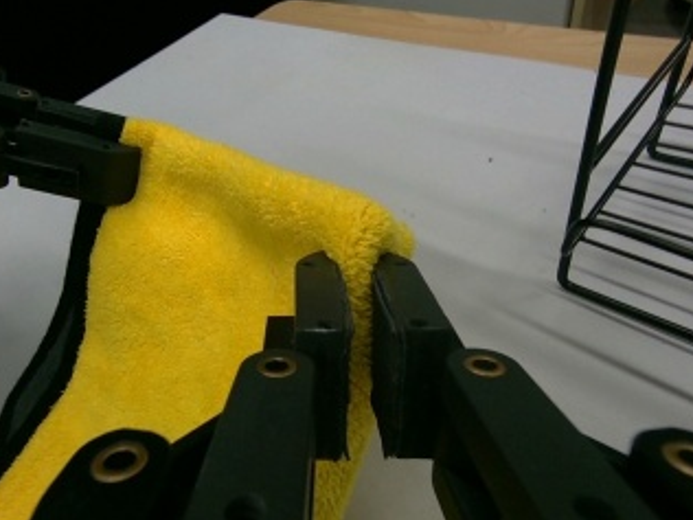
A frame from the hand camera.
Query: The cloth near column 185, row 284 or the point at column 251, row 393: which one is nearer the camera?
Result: the point at column 251, row 393
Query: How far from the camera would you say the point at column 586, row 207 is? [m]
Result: around 0.251 meters
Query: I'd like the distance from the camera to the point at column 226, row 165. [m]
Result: around 0.147 meters
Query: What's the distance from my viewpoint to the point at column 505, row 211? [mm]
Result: around 259 millimeters
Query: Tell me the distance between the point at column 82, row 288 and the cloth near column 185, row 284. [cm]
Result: around 5.3 centimeters
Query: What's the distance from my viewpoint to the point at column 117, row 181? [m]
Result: around 0.163 meters
